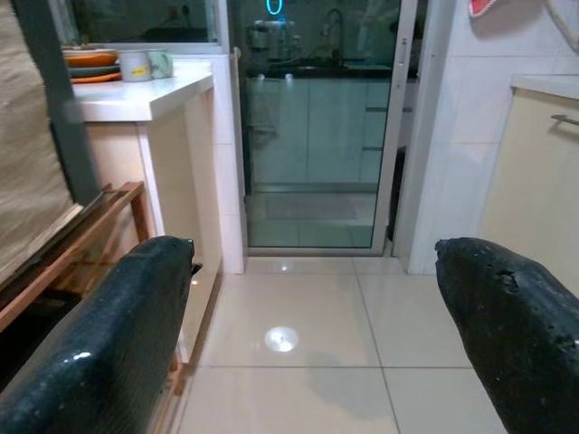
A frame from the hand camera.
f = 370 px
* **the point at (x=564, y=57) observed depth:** 1055 mm
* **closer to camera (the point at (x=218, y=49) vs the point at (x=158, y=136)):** the point at (x=158, y=136)
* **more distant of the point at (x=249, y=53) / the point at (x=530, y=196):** the point at (x=249, y=53)
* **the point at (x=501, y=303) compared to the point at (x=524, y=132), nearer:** the point at (x=501, y=303)
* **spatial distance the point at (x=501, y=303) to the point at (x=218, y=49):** 1182 mm
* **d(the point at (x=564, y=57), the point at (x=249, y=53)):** 958 mm
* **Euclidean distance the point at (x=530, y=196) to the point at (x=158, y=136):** 1002 mm
